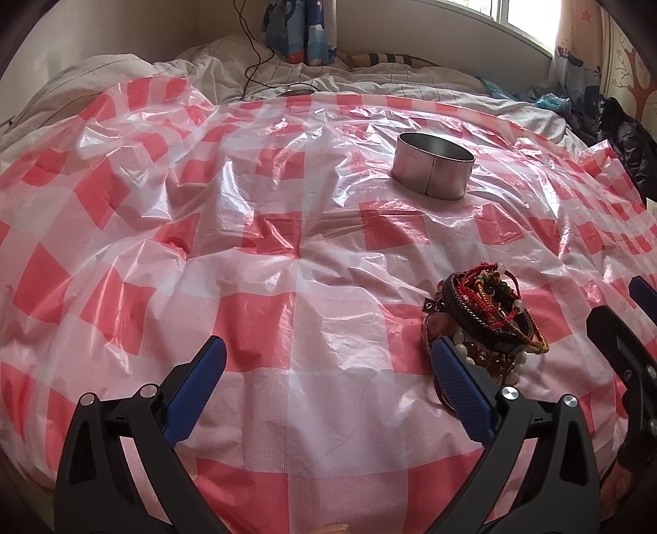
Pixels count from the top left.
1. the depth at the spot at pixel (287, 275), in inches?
7.1 in
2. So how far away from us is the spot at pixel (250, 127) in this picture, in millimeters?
350 mm
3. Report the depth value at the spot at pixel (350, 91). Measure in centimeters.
57.1 cm
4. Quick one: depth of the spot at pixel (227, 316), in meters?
0.153 m
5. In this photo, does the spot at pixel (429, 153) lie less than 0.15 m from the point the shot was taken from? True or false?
false
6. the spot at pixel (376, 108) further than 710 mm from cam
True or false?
false
